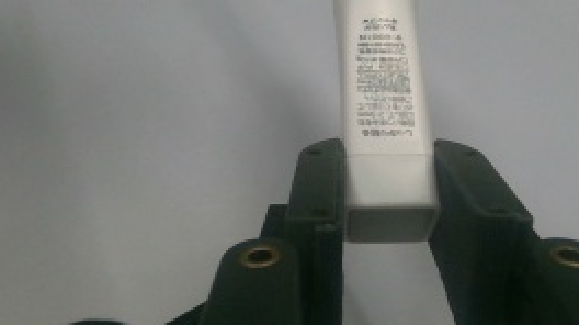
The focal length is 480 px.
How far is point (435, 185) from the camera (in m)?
0.08
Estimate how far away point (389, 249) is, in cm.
14.5
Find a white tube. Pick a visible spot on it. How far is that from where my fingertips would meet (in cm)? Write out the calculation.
Where the fingertips would meet: at (376, 177), depth ≈ 11.2 cm
White tube: at (391, 198), depth ≈ 7.9 cm
Forward = object depth − fingertip depth = 7.9 − 11.2 = -3.3 cm
Right of the fingertips ≈ 0.0 cm
Down from the fingertips ≈ 0.2 cm
Distance = √(forward² + right² + down²) = √((-3.3)² + 0.0² + 0.2²) = 3.3 cm
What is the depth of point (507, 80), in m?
0.20
